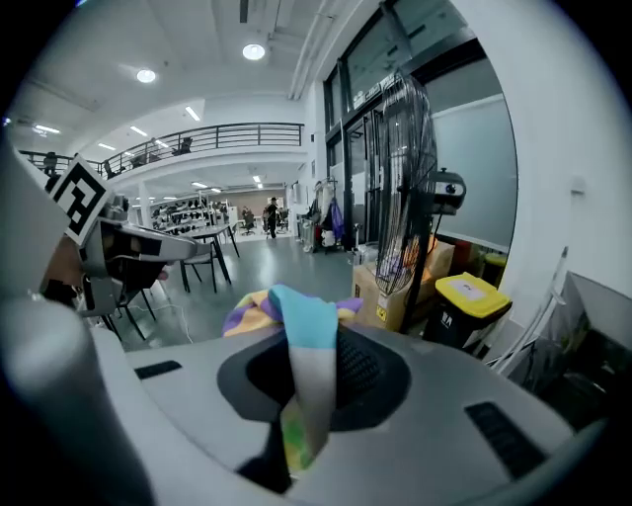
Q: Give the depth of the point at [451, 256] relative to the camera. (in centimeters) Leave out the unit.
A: 98.5
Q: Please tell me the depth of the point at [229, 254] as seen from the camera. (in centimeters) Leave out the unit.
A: 322.0
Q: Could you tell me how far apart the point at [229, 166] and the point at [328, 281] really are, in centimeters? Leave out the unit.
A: 472.1
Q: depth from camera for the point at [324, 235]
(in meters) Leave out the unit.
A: 2.967
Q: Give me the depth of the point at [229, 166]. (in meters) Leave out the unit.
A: 4.019
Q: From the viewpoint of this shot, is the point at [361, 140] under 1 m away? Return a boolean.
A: False
